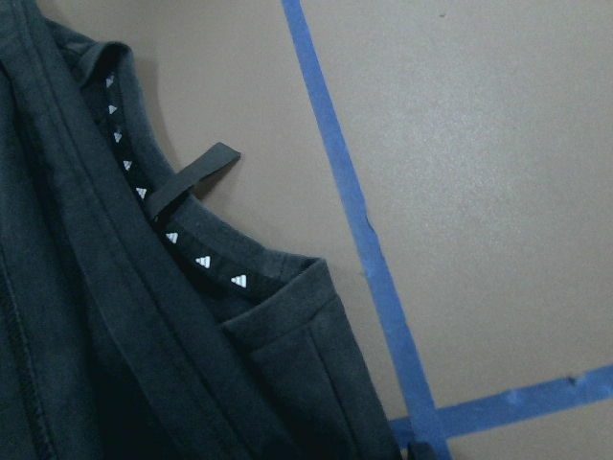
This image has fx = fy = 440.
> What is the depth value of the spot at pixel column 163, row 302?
About 17.9 cm.
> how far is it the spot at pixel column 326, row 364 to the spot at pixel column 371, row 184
About 8.1 cm.
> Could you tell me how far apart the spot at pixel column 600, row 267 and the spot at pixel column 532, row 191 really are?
About 3.9 cm.
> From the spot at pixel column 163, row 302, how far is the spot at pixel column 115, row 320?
About 2.1 cm.
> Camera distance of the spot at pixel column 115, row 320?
About 18.0 cm.
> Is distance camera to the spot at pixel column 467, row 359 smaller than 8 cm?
No.
